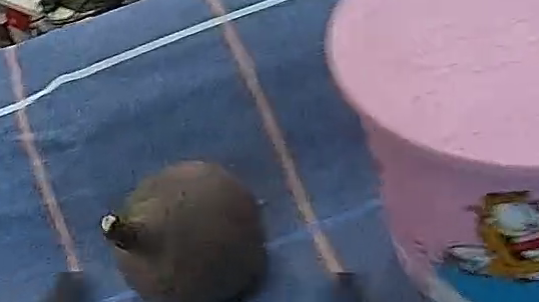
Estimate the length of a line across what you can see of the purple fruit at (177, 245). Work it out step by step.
Physical span ≈ 4.8 cm
Edges: (120, 272), (260, 208)
Apparent span = √((260 - 120)² + (272 - 208)²) = 154 px
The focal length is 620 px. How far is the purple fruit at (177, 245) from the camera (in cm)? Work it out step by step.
Distance from the camera = focal length · physical span / apparent span = 620 · 4.8 / 154 = 19.3 cm
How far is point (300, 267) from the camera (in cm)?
20.4
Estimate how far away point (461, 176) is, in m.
0.125
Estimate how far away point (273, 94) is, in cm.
23.1
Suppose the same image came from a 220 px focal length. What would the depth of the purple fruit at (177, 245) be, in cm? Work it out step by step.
Distance from the camera = focal length · physical span / apparent span = 220 · 4.8 / 154 = 6.9 cm
